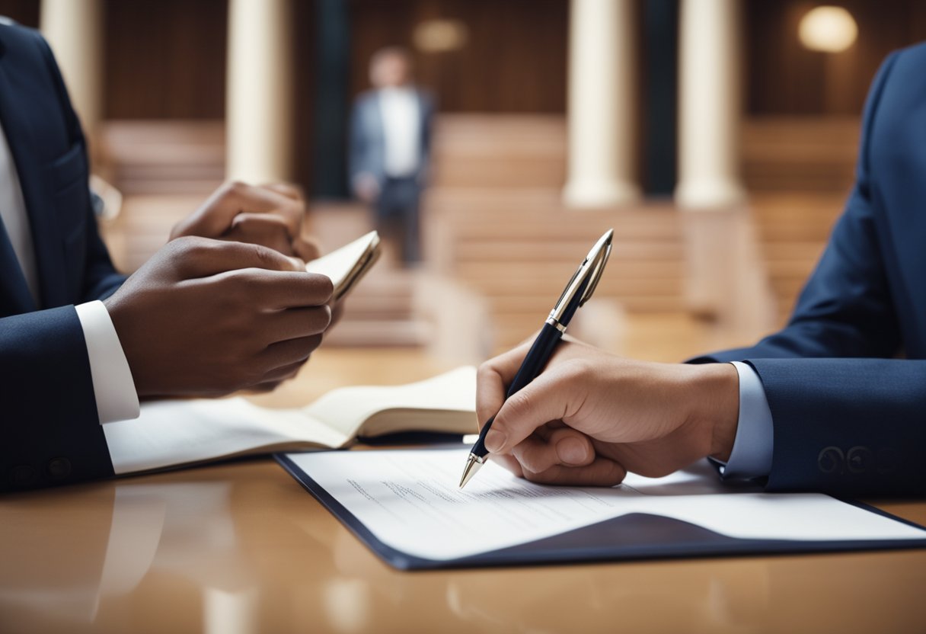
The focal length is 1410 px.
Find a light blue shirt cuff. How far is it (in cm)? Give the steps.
Position in the image: (751, 429)
Edges: (750, 478), (752, 369)
Span in the image = √((752 − 750)² + (478 − 369)²) = 109 px
Physical span ≈ 5.3 cm
Depth = focal length × physical span ÷ span in the image = 1410 × 5.3 ÷ 109 = 68.6 cm
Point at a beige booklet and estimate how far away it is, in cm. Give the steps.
Position in the image: (289, 427)
Edges: (108, 444), (475, 399)
Span in the image = √((475 − 108)² + (444 − 399)²) = 370 px
Physical span ≈ 21.1 cm
Depth = focal length × physical span ÷ span in the image = 1410 × 21.1 ÷ 370 = 80.4 cm
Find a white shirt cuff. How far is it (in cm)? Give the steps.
Position in the image: (107, 365)
Edges: (90, 301), (122, 420)
Span in the image = √((122 − 90)² + (420 − 301)²) = 123 px
Physical span ≈ 5.9 cm
Depth = focal length × physical span ÷ span in the image = 1410 × 5.9 ÷ 123 = 67.6 cm
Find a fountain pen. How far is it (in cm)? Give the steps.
Position in the image: (547, 338)
Edges: (460, 487), (612, 229)
Span in the image = √((612 − 460)² + (487 − 229)²) = 299 px
Physical span ≈ 14.4 cm
Depth = focal length × physical span ÷ span in the image = 1410 × 14.4 ÷ 299 = 67.9 cm
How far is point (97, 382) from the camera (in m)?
0.68
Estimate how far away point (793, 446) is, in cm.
67.6
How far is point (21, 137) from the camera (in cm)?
90.8
